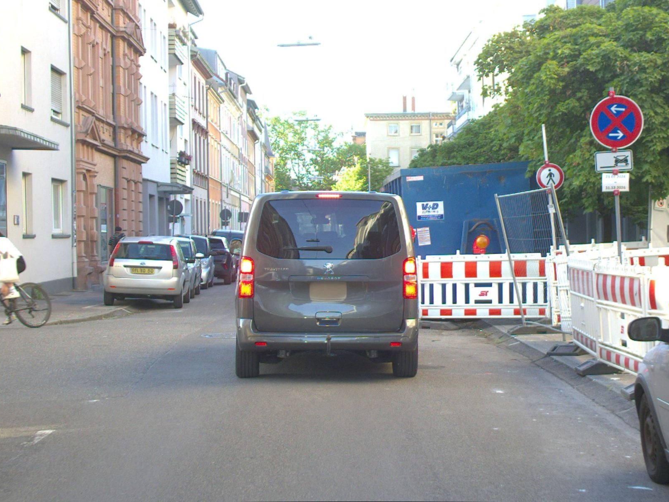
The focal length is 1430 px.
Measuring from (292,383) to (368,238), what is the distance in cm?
167

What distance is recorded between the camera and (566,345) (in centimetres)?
1857

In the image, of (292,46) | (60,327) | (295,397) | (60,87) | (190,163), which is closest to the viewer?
(295,397)

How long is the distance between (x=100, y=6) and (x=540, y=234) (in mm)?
19599

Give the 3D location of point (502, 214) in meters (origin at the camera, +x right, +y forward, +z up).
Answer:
(2.80, 23.75, 0.60)

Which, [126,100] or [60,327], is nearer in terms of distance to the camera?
[60,327]

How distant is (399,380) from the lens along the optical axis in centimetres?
1483

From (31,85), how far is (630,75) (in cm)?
1564

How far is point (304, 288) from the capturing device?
13.9m

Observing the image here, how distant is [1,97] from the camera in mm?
29120

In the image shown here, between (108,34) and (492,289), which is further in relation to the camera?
(108,34)

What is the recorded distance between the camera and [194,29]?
62791 millimetres

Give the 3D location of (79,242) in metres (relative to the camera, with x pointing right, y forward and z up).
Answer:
(-6.66, 37.47, 0.23)

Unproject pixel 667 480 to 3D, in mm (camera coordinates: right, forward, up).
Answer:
(1954, 8380, -1336)

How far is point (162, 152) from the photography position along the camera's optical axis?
54.6 metres

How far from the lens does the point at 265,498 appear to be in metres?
8.19

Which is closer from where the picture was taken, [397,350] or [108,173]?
[397,350]

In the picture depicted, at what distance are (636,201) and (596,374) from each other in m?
9.09

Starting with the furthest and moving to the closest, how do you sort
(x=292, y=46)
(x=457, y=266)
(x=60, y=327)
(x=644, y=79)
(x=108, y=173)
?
(x=292, y=46)
(x=108, y=173)
(x=60, y=327)
(x=457, y=266)
(x=644, y=79)

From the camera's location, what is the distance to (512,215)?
23.7m

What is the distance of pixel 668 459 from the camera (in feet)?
27.2

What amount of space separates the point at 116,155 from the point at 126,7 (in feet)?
16.1

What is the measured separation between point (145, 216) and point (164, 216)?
209 inches
